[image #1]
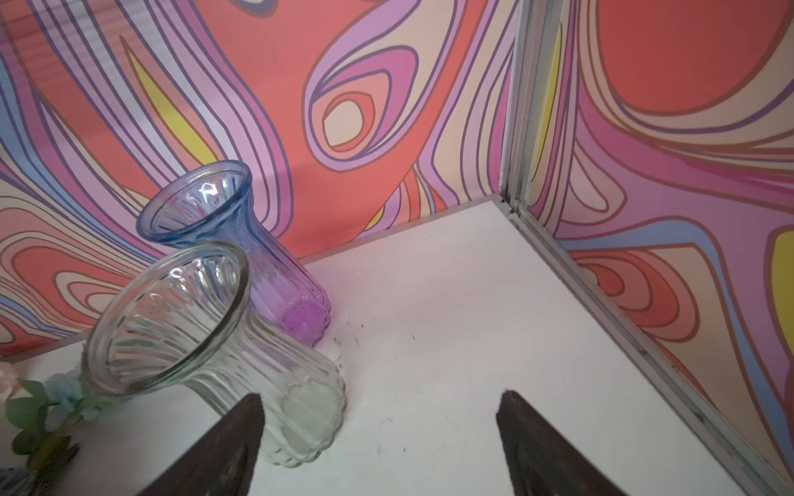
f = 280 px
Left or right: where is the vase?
Left.
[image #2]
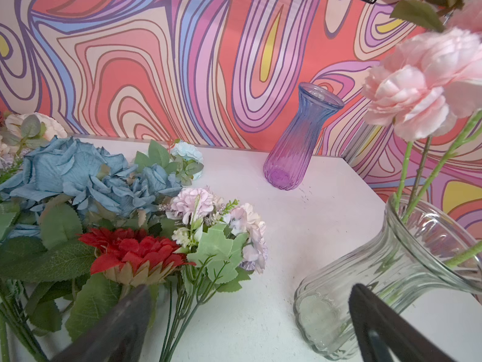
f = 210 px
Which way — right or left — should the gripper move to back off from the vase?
Left.
